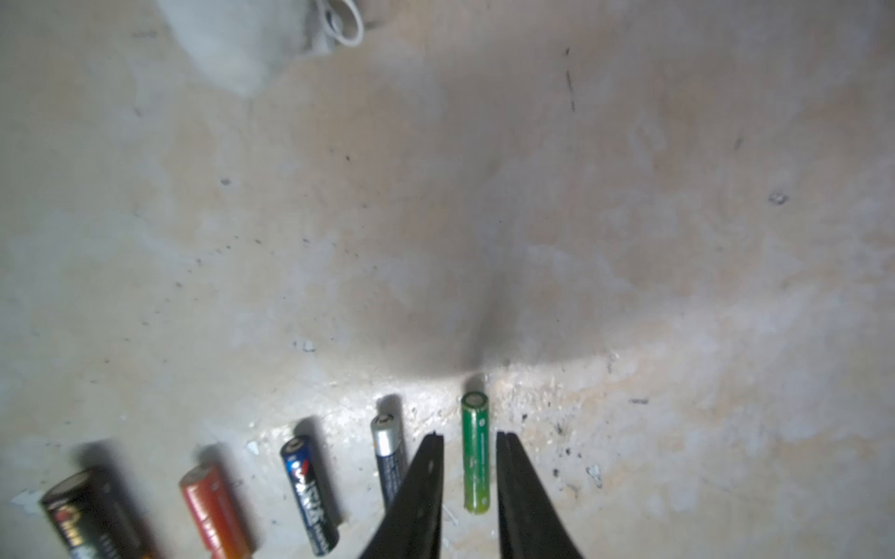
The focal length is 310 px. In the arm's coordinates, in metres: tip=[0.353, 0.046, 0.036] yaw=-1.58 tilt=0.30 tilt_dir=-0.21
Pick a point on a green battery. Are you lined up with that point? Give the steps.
Green battery: pixel (474, 460)
Spot straight below the gripper: (466, 423)
Gap right in the picture ≈ 0.003 m
Gap up in the picture ≈ -0.014 m
Picture right, in the arm's axes = (cos(yaw), sin(yaw)) = (cos(-1.58), sin(-1.58)) = (-0.009, -1.000)
Picture up, in the arm's axes = (-sin(yaw), cos(yaw)) = (1.000, -0.009)
Move = gap right × picture right + gap up × picture up = 0.003 × (-0.009, -1.000) + (-0.014) × (1.000, -0.009) = (-0.014, -0.003) m
Target = tip + move = (0.353, 0.046) + (-0.014, -0.003) = (0.339, 0.043) m
Length of the move = √((-0.014)² + (-0.003)²) = 0.014 m
Lined up (within 0.02 m)? 0.014 < 0.02, so yes
